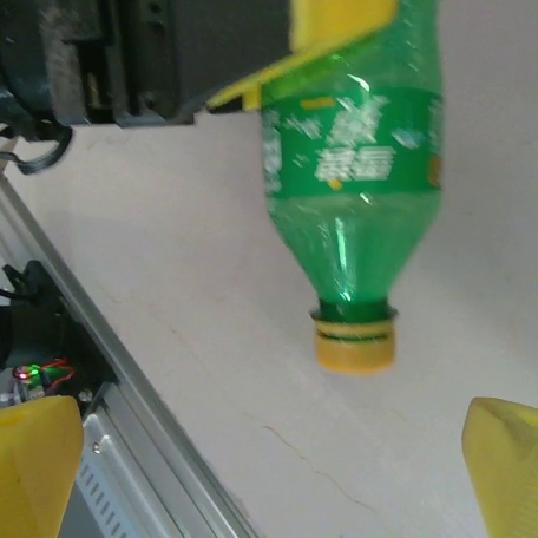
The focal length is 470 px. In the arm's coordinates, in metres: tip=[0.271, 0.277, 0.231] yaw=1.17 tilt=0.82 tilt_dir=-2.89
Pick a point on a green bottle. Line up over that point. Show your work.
Green bottle: pixel (352, 119)
Going straight down, the gripper lands at: (471, 360)
Error right in the picture ≈ 0.000 m
Error up in the picture ≈ 0.082 m
Picture right, in the arm's axes = (cos(yaw), sin(yaw)) = (cos(1.17), sin(1.17)) = (0.390, 0.921)
Picture up, in the arm's axes = (-sin(yaw), cos(yaw)) = (-0.921, 0.390)
Move = error right * picture right + error up * picture up = 0.000 * (0.390, 0.921) + 0.082 * (-0.921, 0.390) = (-0.076, 0.032) m
Target = tip + move = (0.271, 0.277) + (-0.076, 0.032) = (0.195, 0.309) m
Distance to move = sqrt((-0.076)^2 + 0.032^2) = 0.082 m
Lined up before the move (within 0.02 m)? 0.082 >= 0.02, so no
